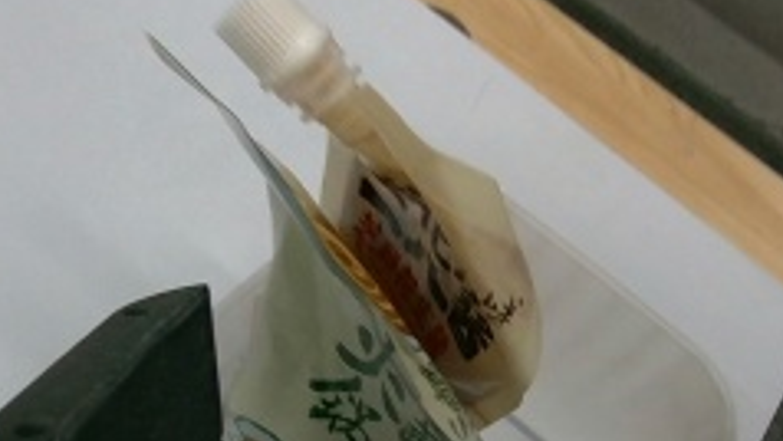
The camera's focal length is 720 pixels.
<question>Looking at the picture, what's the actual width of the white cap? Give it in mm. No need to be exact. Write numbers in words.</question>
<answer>Sixteen millimetres.</answer>
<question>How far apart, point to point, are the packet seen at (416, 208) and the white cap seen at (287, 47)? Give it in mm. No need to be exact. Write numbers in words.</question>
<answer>Forty-one millimetres.</answer>
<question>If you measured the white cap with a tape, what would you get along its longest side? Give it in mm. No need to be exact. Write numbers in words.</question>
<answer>Twenty-eight millimetres.</answer>
